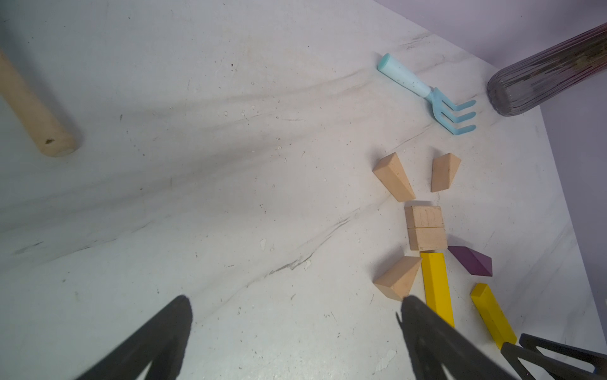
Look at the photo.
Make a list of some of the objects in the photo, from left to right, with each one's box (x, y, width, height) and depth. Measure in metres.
- wooden cube block: [373, 153, 43, 49], 0.285 m
- wooden cube block: [374, 256, 48, 45], 0.249 m
- light blue toy rake: [377, 54, 99, 81], 0.345 m
- wooden cube block: [405, 206, 39, 22], 0.303 m
- wooden cube block: [408, 227, 40, 24], 0.302 m
- yellow rectangular block: [420, 252, 35, 75], 0.294 m
- wooden cube block: [431, 153, 30, 39], 0.338 m
- purple block: [448, 246, 45, 30], 0.316 m
- yellow rectangular block: [471, 283, 46, 67], 0.318 m

